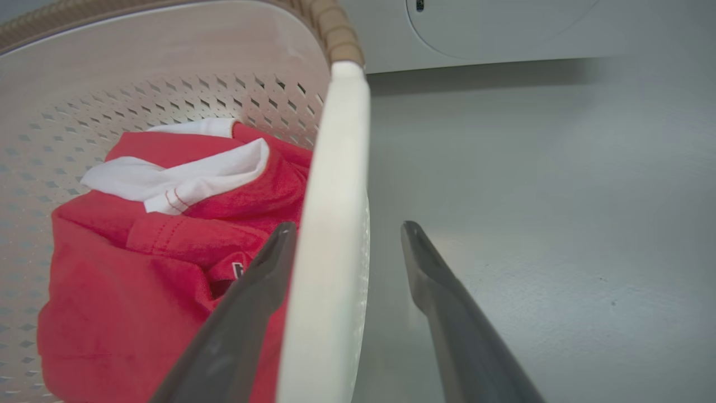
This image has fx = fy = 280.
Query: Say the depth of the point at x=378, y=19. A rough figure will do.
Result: 7 inches
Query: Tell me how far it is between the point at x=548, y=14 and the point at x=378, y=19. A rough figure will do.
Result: 4 inches
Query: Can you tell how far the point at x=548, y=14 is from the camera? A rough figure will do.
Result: 7 inches
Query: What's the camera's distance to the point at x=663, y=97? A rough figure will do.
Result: 7 inches
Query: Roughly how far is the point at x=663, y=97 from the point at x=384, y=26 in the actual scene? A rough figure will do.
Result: 8 inches
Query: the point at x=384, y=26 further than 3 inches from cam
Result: yes
